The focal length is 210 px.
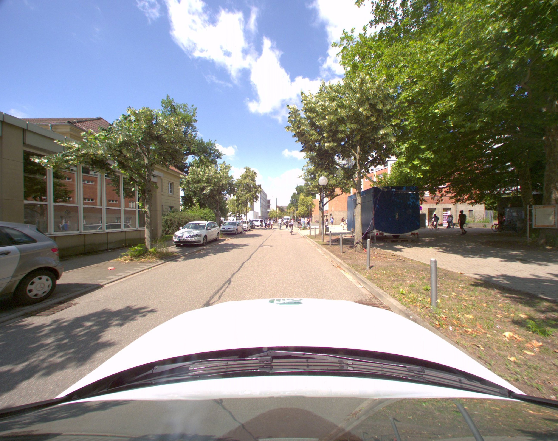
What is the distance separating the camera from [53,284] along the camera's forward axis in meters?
4.32

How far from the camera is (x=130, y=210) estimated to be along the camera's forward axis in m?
12.3

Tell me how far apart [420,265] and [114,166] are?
1023cm

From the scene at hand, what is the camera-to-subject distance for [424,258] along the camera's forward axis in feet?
22.1

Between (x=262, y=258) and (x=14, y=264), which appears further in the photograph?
(x=262, y=258)

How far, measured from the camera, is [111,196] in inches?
516

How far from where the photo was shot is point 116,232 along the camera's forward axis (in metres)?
11.1

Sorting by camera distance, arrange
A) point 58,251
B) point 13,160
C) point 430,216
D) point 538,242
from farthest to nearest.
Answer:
1. point 430,216
2. point 538,242
3. point 13,160
4. point 58,251

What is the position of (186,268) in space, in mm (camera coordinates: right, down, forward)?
(-3169, 1594, 6838)

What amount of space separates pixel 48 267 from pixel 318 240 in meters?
11.6

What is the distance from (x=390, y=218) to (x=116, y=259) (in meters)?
12.7

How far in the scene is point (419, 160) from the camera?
9.08 meters

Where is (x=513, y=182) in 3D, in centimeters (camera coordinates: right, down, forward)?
(1728, -270, 1566)

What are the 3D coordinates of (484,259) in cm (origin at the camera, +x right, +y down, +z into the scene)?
(603, 119, 625)

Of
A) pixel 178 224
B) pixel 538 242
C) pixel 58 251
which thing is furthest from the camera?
pixel 178 224

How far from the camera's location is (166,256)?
8.79 m

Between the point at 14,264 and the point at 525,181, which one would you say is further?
the point at 525,181

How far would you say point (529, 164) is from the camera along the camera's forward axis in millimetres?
11446

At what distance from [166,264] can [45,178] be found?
8.19m

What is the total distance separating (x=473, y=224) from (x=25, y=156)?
38.3 meters

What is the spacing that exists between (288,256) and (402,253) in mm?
4341

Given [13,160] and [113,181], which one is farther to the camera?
[113,181]

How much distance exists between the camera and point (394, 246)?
31.1ft
